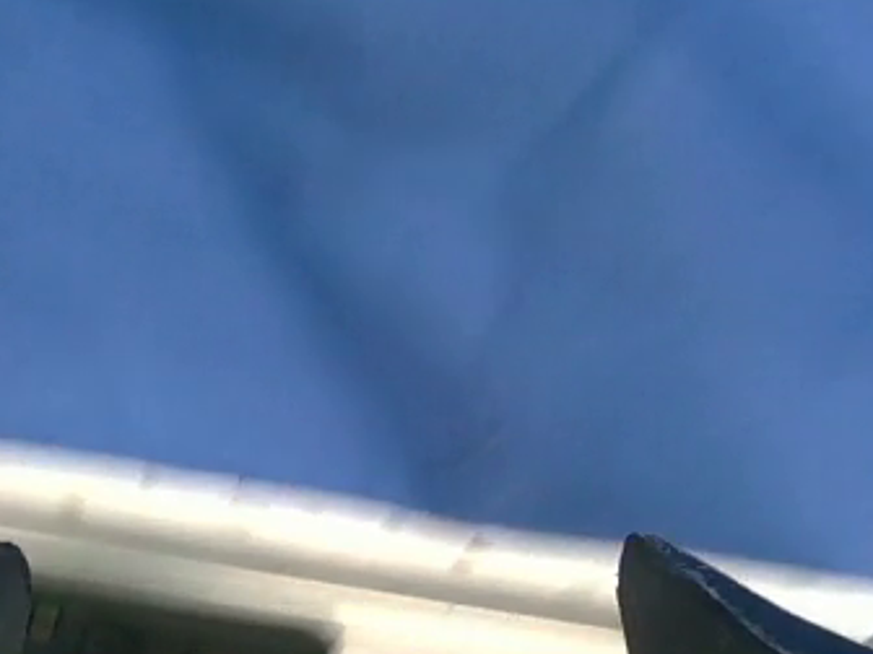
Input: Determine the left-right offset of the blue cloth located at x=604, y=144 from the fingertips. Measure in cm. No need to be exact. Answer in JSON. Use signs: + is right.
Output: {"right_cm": 7}
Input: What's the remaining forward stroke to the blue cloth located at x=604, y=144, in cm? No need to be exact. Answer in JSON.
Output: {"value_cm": 15}
